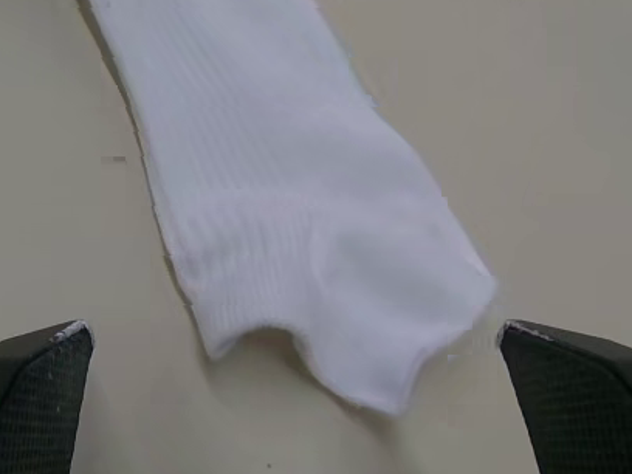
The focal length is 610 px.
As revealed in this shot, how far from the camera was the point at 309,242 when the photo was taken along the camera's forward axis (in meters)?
0.150

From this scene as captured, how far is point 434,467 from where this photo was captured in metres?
0.141

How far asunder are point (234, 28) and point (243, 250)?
7.8 centimetres

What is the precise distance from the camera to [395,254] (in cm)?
15.9

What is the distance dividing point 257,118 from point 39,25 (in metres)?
0.062

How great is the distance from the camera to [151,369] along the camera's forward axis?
0.121m

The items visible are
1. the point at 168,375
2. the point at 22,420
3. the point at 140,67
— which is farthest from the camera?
the point at 140,67

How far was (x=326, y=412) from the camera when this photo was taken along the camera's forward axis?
0.444ft

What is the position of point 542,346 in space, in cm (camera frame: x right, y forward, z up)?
(3.3, 9.3, -1.6)

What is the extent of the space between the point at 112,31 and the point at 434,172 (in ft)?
0.343

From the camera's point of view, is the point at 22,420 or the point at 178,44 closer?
the point at 22,420

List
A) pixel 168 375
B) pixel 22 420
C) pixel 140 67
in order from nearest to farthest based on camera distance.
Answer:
pixel 22 420, pixel 168 375, pixel 140 67

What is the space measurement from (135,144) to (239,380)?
0.063m

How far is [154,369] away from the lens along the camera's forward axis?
0.122m

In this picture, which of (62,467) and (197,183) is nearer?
(62,467)

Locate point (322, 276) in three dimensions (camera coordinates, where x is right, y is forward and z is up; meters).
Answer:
(0.001, 0.146, -0.010)

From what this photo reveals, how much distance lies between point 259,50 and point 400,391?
0.353ft

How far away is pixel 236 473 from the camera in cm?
11.9

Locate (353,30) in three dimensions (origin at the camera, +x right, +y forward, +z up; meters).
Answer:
(0.012, 0.214, 0.070)

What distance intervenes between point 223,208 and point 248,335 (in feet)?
0.105

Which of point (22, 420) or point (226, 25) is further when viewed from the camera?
point (226, 25)

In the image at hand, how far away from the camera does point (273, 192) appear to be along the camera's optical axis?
156 millimetres

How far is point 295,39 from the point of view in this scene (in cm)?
19.6
